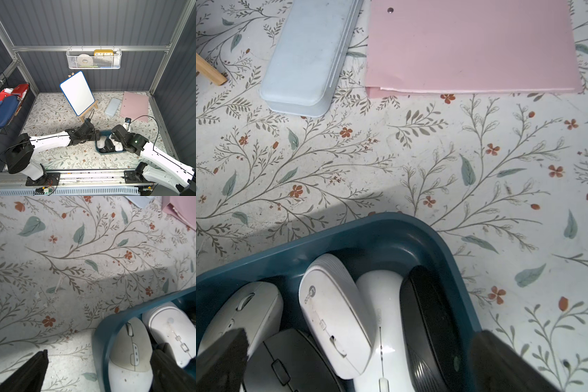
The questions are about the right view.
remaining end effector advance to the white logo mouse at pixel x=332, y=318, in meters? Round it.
Approx. 0.06 meters.

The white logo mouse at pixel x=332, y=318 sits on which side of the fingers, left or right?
That's left.

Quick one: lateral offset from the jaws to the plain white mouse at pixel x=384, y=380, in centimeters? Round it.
2 centimeters to the right, roughly.

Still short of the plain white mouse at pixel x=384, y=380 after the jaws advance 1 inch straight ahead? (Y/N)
Y

